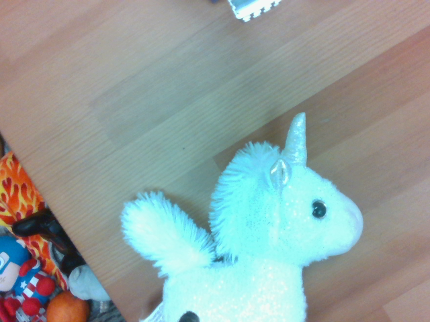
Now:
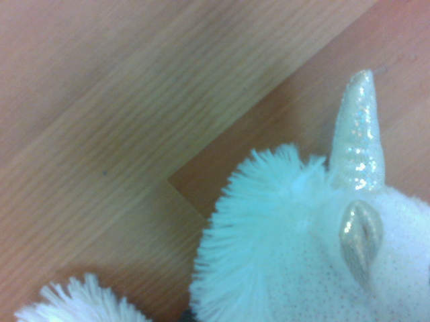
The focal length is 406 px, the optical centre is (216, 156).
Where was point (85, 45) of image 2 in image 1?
[187, 88]
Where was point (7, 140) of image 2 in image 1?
[143, 125]
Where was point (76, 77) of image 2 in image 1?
[180, 101]
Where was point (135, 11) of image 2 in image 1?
[212, 75]
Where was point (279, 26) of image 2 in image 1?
[278, 91]
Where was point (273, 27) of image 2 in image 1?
[274, 91]
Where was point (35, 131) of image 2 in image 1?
[157, 123]
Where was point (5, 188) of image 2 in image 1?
[137, 147]
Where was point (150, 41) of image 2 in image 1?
[216, 90]
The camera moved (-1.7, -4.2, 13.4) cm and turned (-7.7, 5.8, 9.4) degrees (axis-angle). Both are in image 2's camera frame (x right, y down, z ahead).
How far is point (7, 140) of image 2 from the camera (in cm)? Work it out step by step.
Same point in image 1: (143, 125)
Lens distortion: small
With the camera's turn undone = (143, 125) rotated by (7.7, -5.8, -9.4) degrees = (89, 84)
Shift in x = 89 - 7 = 82 px
Pixels from centre = 89 - 216 = -127 px
Depth = (focal length × move right - pixels from centre × move ahead) / shift = (406 × (-1.7) - (-127) × 13.4) / 82 = (-690.2 - (-1701.8)) / 82 = 1011.6 / 82 = 12.3 cm
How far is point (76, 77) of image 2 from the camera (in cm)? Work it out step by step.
Same point in image 1: (180, 101)
Lens distortion: small
With the camera's turn undone = (180, 101) rotated by (7.7, -5.8, -9.4) degrees = (123, 53)
Shift in x = 123 - 76 = 47 px
Pixels from centre = 123 - 216 = -93 px
Depth = (focal length × move right - pixels from centre × move ahead) / shift = (406 × (-1.7) - (-93) × 13.4) / 47 = (-690.2 - (-1246.2)) / 47 = 556 / 47 = 11.8 cm
